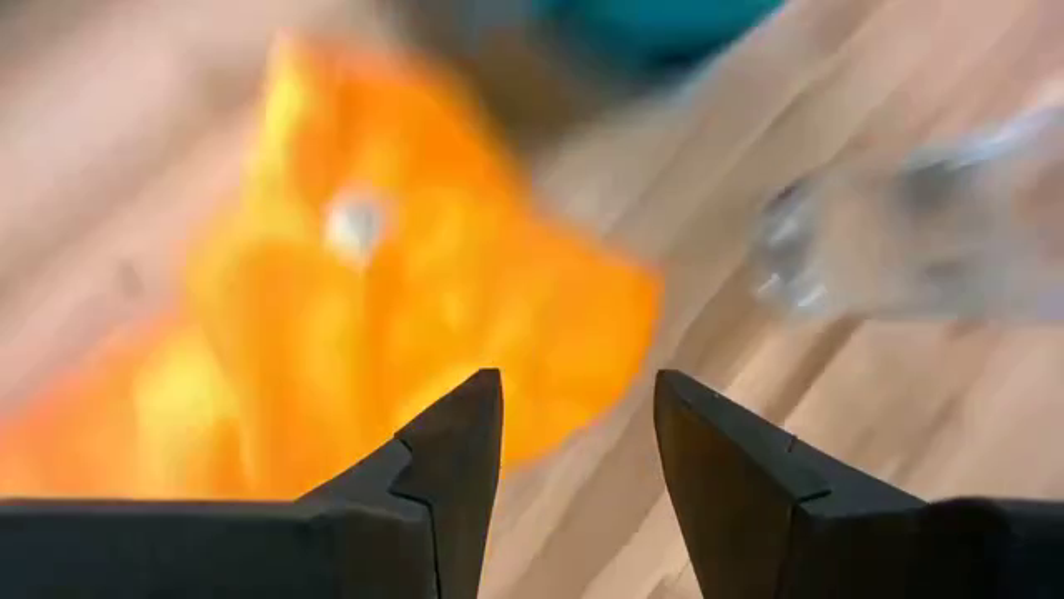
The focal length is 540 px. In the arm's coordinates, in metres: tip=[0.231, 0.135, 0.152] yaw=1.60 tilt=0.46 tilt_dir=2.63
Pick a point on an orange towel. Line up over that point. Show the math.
Orange towel: at (368, 316)
Going straight down, the gripper lands at: (480, 358)
Error right in the image ≈ -0.049 m
Error up in the image ≈ 0.019 m
Image right, in the arm's axes = (cos(yaw), sin(yaw)) = (cos(1.60), sin(1.60)) = (-0.029, 1.000)
Image up, in the arm's axes = (-sin(yaw), cos(yaw)) = (-1.000, -0.029)
Move = error right * image right + error up * image up = -0.049 * (-0.029, 1.000) + 0.019 * (-1.000, -0.029) = (-0.018, -0.050) m
New position = tip + move = (0.231, 0.135) + (-0.018, -0.050) = (0.213, 0.085) m
Distance to move = sqrt((-0.018)^2 + (-0.050)^2) = 0.053 m
Lined up already (within 0.02 m)? 0.053 >= 0.02, so no
